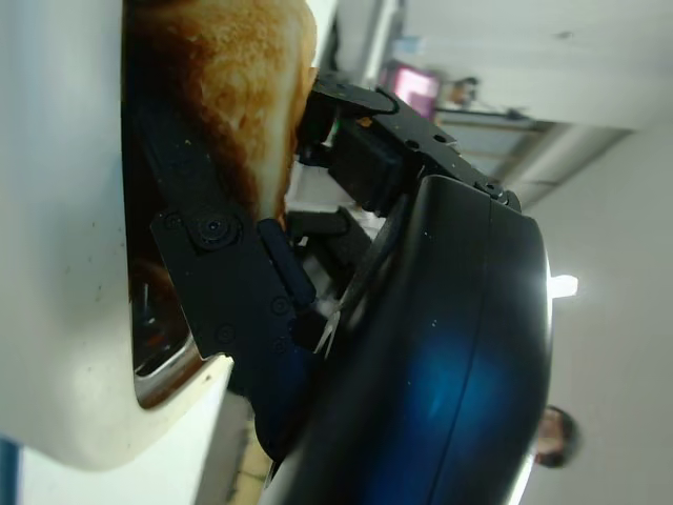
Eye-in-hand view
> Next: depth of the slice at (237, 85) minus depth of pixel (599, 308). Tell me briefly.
Close to -2395 mm.
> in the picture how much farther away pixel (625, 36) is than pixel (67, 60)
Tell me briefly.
Estimated 1925 mm.
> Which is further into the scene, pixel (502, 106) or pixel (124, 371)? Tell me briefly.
Pixel (502, 106).
